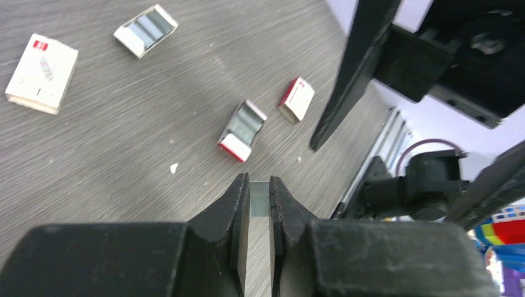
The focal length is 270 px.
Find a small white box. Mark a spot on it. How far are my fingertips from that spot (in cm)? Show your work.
Where the fingertips would meet: at (258, 182), depth ≈ 14.9 cm
Small white box: at (37, 86), depth ≈ 19.8 cm
Forward = object depth − fingertip depth = 19.8 − 14.9 = 4.9 cm
Right of the fingertips ≈ -16.6 cm
Down from the fingertips ≈ -6.5 cm
Straight-line distance = √(forward² + right² + down²) = √(4.9² + (-16.6)² + (-6.5)²) = 18.5 cm
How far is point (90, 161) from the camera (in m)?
0.22
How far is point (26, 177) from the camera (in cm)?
19.3
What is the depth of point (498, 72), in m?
0.15
